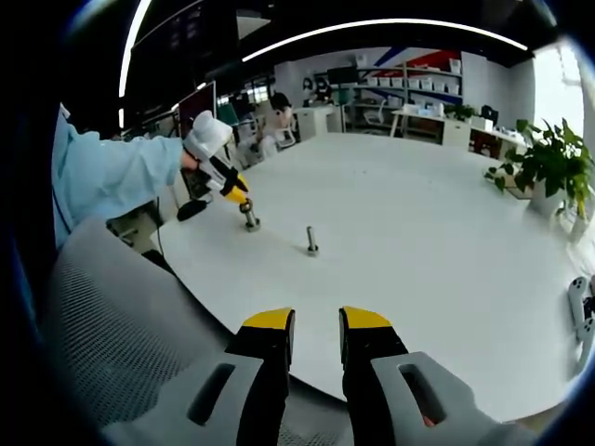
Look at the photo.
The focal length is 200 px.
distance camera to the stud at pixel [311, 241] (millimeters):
340
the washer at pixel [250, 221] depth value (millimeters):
434
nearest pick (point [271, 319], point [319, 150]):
point [271, 319]
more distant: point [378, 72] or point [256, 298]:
point [378, 72]
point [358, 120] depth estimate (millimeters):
4522
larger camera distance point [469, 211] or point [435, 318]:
point [469, 211]
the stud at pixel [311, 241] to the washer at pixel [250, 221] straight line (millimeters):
171
